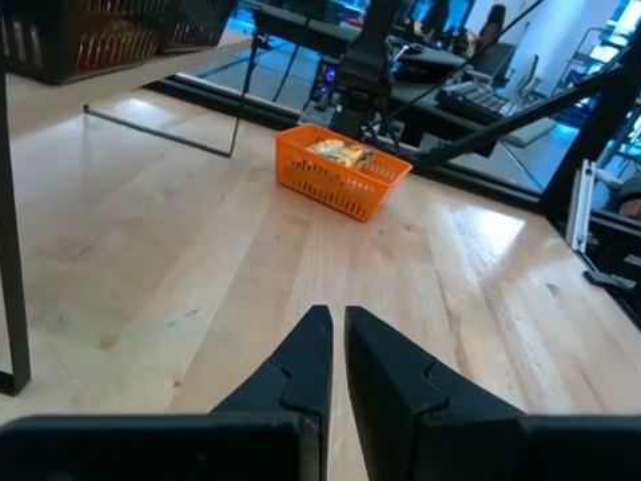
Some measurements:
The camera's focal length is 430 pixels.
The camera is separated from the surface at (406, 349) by 8.0 cm.
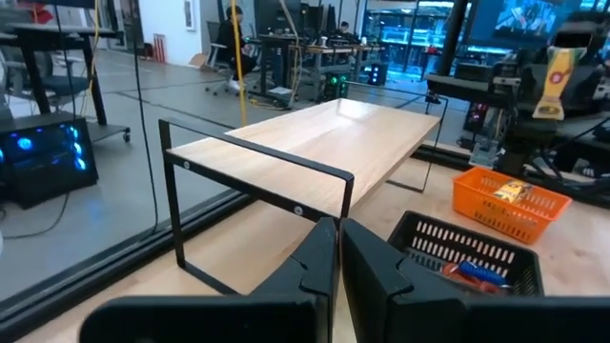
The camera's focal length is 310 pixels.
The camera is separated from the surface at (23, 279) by 137.7 cm.
